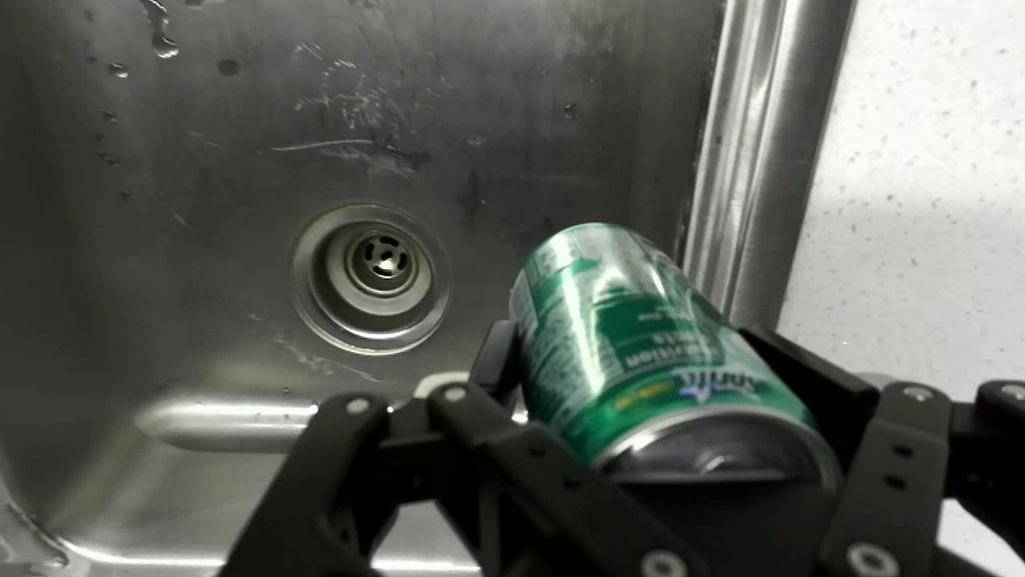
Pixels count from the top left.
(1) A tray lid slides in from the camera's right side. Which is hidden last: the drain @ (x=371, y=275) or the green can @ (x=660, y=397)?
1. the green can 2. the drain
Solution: 2. the drain
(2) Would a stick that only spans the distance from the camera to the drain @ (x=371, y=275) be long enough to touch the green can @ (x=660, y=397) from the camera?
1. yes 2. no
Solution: 1. yes
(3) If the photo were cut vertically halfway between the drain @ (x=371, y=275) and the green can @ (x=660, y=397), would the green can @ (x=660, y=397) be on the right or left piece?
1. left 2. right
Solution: 2. right
